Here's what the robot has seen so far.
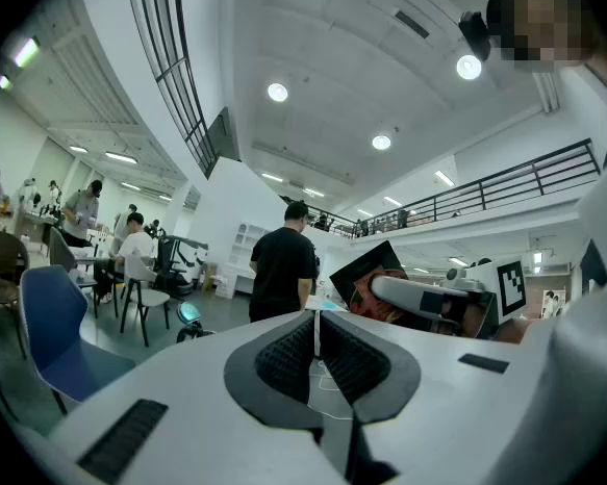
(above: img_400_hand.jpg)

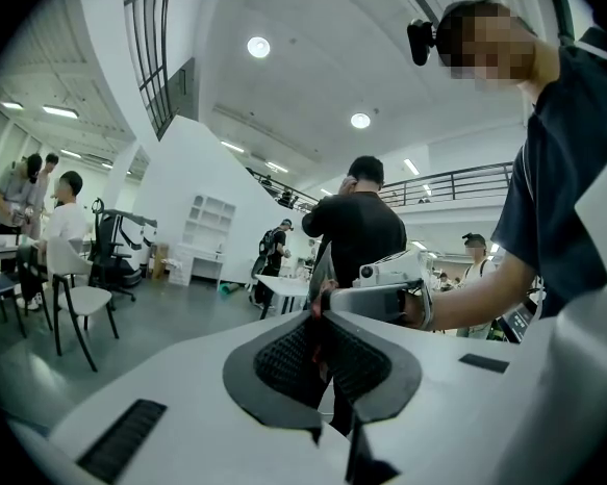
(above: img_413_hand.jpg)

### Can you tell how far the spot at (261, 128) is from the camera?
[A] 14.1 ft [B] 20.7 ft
[B]

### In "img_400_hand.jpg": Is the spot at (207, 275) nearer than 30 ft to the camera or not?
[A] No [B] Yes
[B]

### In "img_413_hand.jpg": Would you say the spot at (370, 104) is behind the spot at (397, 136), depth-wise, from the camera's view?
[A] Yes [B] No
[B]

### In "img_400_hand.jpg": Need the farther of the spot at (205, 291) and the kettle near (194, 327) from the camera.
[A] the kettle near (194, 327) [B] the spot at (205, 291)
[B]

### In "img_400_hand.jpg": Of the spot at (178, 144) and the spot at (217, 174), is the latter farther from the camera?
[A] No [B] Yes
[B]

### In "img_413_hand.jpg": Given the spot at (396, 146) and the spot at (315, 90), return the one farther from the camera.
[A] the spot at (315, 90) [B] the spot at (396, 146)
[B]

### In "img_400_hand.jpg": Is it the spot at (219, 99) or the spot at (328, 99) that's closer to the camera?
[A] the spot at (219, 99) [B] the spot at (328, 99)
[A]

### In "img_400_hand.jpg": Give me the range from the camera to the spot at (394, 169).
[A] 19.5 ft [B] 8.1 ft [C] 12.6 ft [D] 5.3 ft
[A]

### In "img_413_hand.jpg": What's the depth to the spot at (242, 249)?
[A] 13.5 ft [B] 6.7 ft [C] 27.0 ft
[A]

